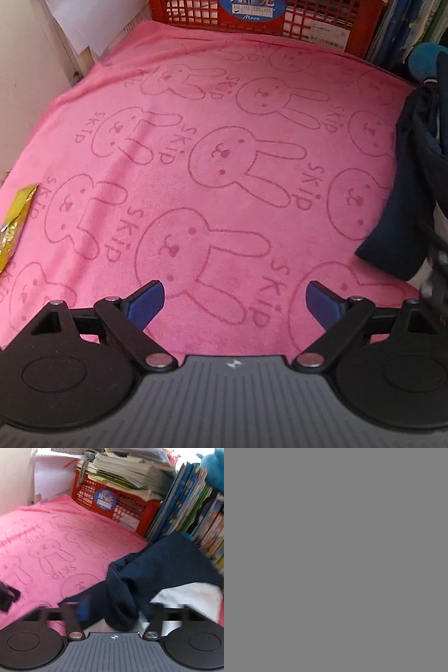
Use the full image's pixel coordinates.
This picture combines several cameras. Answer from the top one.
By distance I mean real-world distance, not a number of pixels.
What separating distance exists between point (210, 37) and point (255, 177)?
0.235 metres

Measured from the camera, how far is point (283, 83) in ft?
0.846

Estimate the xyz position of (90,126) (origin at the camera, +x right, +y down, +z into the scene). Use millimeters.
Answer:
(-142, -103, 232)

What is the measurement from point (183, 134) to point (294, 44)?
8.92 inches

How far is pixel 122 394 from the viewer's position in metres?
0.046

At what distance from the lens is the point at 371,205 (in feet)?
0.676

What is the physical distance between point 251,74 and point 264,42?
0.273 feet

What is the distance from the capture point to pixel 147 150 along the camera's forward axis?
21.5 cm

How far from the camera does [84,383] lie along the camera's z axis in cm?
4.7

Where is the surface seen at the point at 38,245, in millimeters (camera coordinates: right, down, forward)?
(-167, 18, 186)

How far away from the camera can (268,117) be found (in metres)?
0.238

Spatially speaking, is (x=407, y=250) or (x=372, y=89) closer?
(x=407, y=250)

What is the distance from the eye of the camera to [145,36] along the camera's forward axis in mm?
290

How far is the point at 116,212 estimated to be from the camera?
0.192m

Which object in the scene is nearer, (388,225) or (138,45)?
(388,225)

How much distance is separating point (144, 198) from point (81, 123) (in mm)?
135
